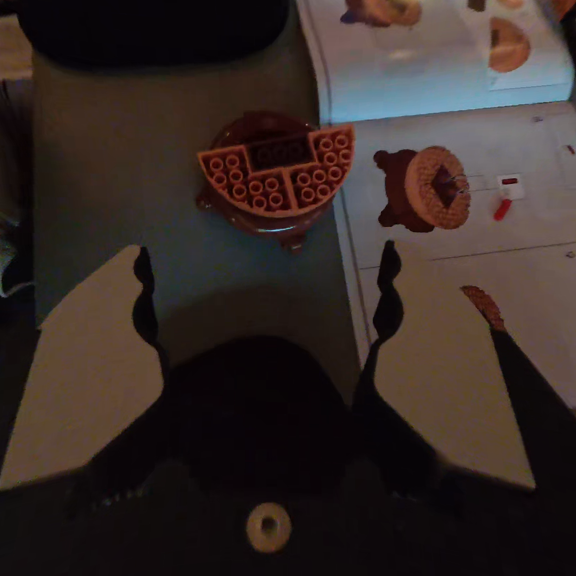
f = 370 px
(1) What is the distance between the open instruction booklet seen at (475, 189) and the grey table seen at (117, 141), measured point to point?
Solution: 23.8 centimetres
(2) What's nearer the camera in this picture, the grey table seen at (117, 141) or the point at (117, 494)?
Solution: the point at (117, 494)
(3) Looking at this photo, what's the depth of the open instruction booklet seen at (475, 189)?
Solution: 24.6 centimetres
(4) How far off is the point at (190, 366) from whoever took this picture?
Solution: 20.1 centimetres
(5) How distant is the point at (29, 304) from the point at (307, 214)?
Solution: 21.4 centimetres
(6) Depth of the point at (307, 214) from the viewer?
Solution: 20.3 centimetres
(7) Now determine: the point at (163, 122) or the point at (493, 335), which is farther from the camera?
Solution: the point at (163, 122)
